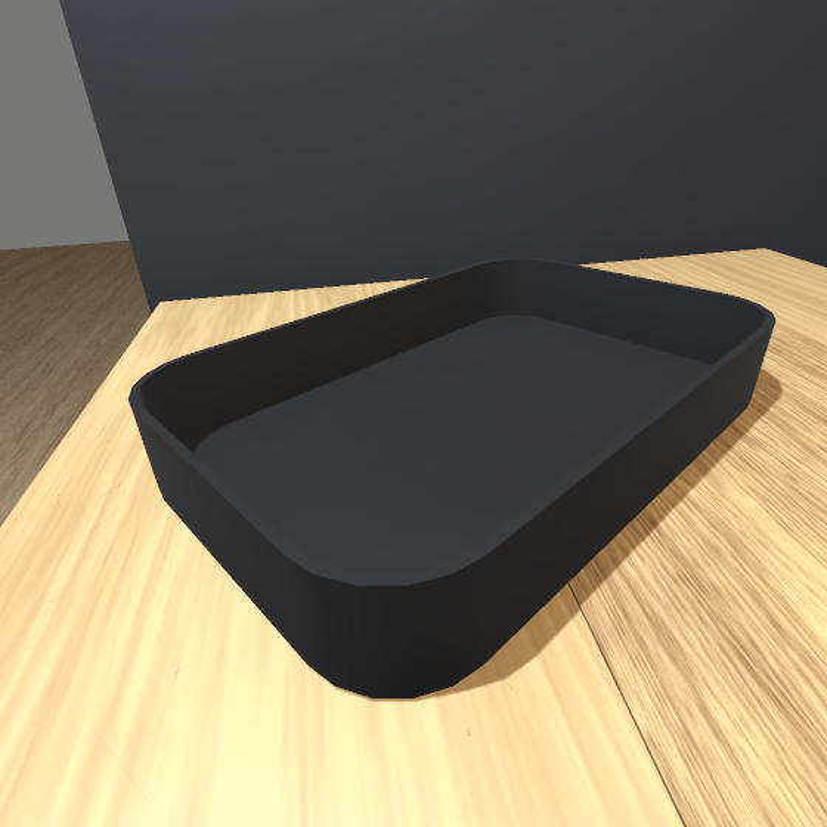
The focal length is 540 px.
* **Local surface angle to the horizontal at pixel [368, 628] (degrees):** 90
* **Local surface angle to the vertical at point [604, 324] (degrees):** 0
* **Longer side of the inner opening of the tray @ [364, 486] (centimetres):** 32
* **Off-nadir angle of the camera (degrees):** 60
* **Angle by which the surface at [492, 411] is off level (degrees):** 0
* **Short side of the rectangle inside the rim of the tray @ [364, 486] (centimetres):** 20
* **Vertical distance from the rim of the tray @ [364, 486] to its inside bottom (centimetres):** 5
